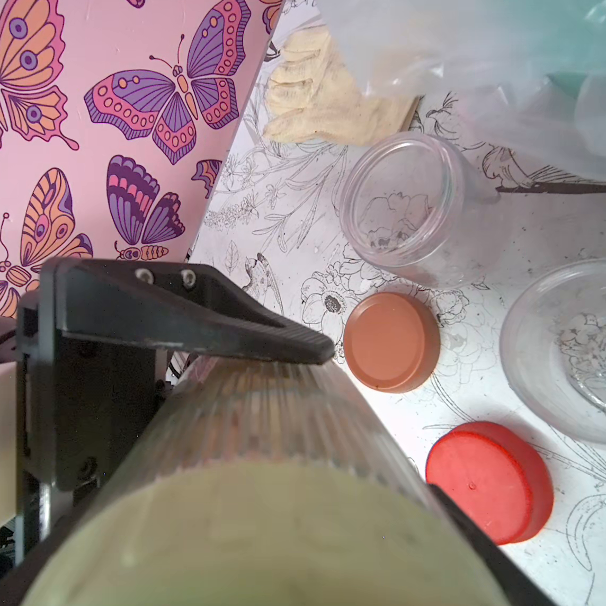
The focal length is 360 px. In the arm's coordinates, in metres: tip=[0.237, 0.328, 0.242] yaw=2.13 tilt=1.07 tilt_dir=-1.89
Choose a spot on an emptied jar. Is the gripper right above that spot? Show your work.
Emptied jar: pixel (425, 224)
Going straight down, the gripper lands at: (513, 457)
Error right in the picture ≈ -0.004 m
Error up in the picture ≈ 0.123 m
Picture right, in the arm's axes = (cos(yaw), sin(yaw)) = (cos(2.13), sin(2.13)) = (-0.531, 0.848)
Picture up, in the arm's axes = (-sin(yaw), cos(yaw)) = (-0.848, -0.531)
Move = error right · picture right + error up · picture up = -0.004 · (-0.531, 0.848) + 0.123 · (-0.848, -0.531) = (-0.102, -0.069) m
Goal = tip + move = (0.237, 0.328) + (-0.102, -0.069) = (0.135, 0.259) m
Distance to move = √((-0.102)² + (-0.069)²) = 0.123 m
Lined up (within 0.02 m)? 0.123 ≥ 0.02, so no
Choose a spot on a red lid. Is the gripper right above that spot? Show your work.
Red lid: pixel (485, 466)
Going straight down, the gripper lands at: (513, 457)
Error right in the picture ≈ -0.017 m
Error up in the picture ≈ -0.007 m
Picture right, in the arm's axes = (cos(yaw), sin(yaw)) = (cos(2.13), sin(2.13)) = (-0.531, 0.848)
Picture up, in the arm's axes = (-sin(yaw), cos(yaw)) = (-0.848, -0.531)
Move = error right · picture right + error up · picture up = -0.017 · (-0.531, 0.848) + (-0.007) · (-0.848, -0.531) = (0.015, -0.011) m
Goal = tip + move = (0.237, 0.328) + (0.015, -0.011) = (0.252, 0.317) m
Distance to move = √(0.015² + (-0.011)²) = 0.019 m
Lined up (within 0.02 m)? 0.019 < 0.02, so yes
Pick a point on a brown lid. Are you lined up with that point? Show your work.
Brown lid: pixel (390, 336)
Going straight down, the gripper lands at: (513, 457)
Error right in the picture ≈ -0.081 m
Error up in the picture ≈ 0.084 m
Picture right, in the arm's axes = (cos(yaw), sin(yaw)) = (cos(2.13), sin(2.13)) = (-0.531, 0.848)
Picture up, in the arm's axes = (-sin(yaw), cos(yaw)) = (-0.848, -0.531)
Move = error right · picture right + error up · picture up = -0.081 · (-0.531, 0.848) + 0.084 · (-0.848, -0.531) = (-0.028, -0.113) m
Goal = tip + move = (0.237, 0.328) + (-0.028, -0.113) = (0.209, 0.215) m
Distance to move = √((-0.028)² + (-0.113)²) = 0.116 m
Lined up (within 0.02 m)? 0.116 ≥ 0.02, so no
